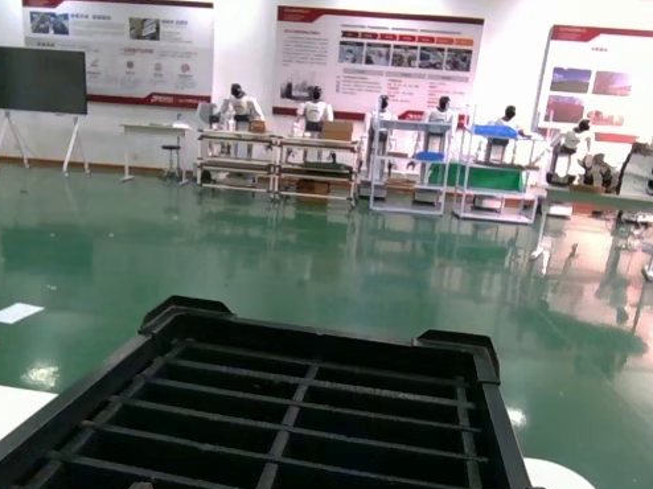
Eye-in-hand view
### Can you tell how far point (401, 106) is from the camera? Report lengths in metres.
About 6.490 m.

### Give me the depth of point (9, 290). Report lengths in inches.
About 115.8 in.

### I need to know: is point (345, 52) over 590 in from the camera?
No.

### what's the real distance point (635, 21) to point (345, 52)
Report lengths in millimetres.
About 3253 mm.

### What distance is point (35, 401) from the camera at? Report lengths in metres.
About 0.600 m.

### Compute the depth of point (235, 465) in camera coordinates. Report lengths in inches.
About 14.0 in.

